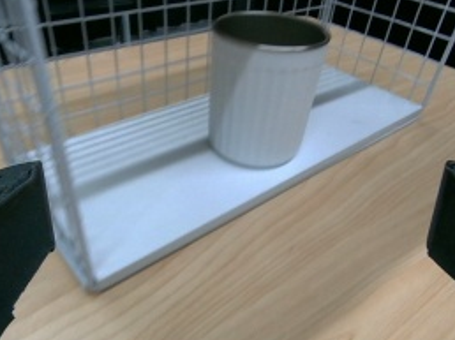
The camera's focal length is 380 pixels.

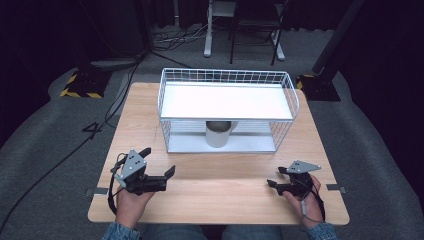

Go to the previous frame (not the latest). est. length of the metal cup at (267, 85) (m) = 0.133
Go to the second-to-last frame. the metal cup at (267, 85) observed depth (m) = 0.258
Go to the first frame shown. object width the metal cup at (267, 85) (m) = 0.076
